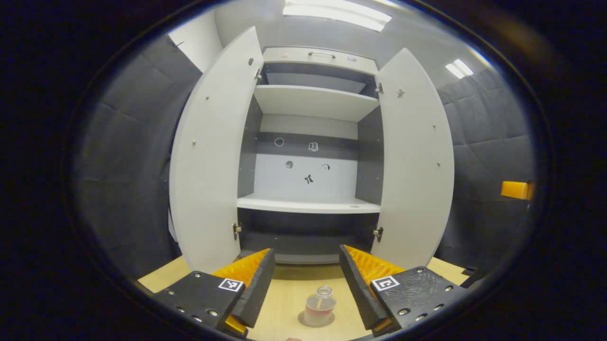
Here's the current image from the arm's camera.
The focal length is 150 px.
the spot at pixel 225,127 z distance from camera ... 343 mm
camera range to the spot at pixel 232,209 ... 425 mm
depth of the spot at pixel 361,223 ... 589 mm
